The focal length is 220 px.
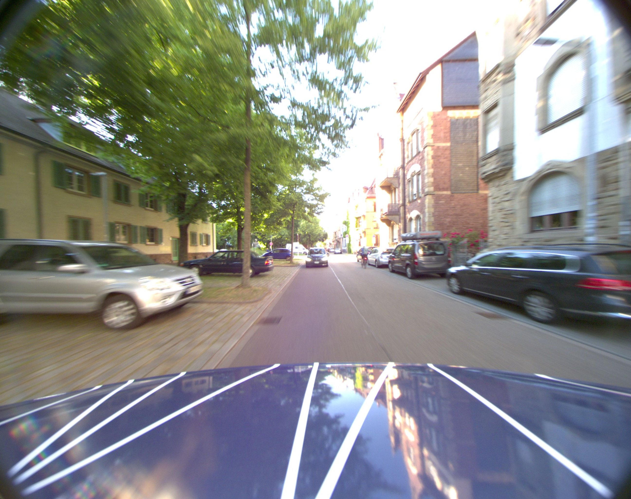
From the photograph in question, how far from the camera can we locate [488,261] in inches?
231

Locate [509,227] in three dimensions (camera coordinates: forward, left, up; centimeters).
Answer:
(934, -813, 101)

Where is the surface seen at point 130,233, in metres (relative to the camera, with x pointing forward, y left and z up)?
(15.89, 13.38, 1.32)

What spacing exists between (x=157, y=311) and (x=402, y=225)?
19.9 meters

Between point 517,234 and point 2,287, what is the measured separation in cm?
1458

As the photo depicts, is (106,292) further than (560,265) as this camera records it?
No

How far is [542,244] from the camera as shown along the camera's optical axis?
7.97 metres

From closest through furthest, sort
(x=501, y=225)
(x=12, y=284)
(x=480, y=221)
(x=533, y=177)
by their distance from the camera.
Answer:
(x=12, y=284) → (x=533, y=177) → (x=501, y=225) → (x=480, y=221)

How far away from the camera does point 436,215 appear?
52.8ft

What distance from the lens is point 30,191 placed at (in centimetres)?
1040

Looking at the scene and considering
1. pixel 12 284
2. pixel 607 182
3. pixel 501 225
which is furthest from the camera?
pixel 501 225

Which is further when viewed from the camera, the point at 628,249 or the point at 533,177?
the point at 533,177

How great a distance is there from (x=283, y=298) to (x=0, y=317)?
5.70 meters

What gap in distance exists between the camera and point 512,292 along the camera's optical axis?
4858 mm

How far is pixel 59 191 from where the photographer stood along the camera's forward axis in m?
11.5

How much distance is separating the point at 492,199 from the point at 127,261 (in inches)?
537

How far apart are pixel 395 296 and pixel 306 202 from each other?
40.8ft

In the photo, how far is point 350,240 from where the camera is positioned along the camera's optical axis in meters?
51.3

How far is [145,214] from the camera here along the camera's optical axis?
57.0 feet

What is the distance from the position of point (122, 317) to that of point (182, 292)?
3.34ft

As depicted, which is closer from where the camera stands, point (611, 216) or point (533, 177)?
point (611, 216)

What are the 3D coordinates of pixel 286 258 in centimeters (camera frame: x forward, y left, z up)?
(2692, 370, -76)

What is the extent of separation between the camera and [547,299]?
418cm
